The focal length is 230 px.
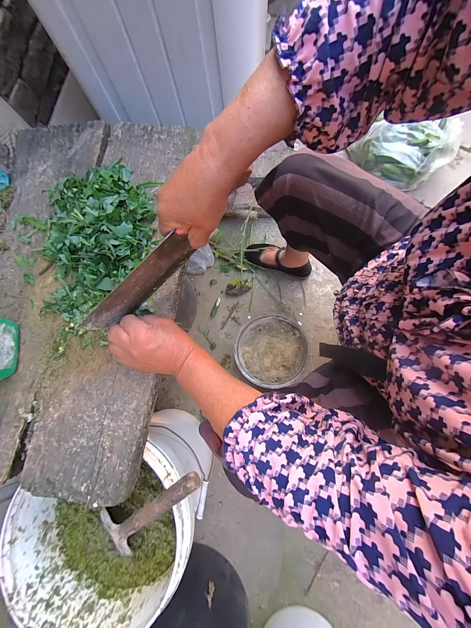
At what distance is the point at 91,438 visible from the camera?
1.124 ft

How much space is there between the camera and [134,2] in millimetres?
415

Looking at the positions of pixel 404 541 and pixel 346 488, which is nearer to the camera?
pixel 404 541

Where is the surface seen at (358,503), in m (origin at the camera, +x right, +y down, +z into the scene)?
(0.088, 0.135, 0.164)

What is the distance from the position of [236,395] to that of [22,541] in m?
0.517

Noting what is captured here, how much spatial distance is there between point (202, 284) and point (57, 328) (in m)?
0.514

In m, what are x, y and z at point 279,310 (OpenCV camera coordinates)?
(0.152, -0.013, 0.800)

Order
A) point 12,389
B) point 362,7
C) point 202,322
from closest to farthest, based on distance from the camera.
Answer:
point 362,7, point 12,389, point 202,322

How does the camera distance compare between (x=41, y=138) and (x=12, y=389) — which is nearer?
(x=12, y=389)

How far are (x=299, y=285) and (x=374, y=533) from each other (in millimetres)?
720

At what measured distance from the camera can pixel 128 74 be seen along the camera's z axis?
52.2 cm

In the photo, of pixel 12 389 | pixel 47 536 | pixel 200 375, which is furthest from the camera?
pixel 47 536

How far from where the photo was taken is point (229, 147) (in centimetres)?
21.3

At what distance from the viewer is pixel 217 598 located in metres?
0.533

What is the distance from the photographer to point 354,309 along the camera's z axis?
0.378 m

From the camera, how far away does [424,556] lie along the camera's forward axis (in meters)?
0.129

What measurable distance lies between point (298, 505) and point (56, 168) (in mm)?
646

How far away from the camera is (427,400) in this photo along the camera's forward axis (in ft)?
0.602

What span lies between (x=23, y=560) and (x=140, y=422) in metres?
0.362

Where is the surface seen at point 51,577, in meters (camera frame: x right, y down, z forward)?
(-0.339, 0.486, 0.423)

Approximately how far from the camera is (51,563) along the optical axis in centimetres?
43.5

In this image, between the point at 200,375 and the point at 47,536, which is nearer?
the point at 200,375

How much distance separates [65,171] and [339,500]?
2.092 ft
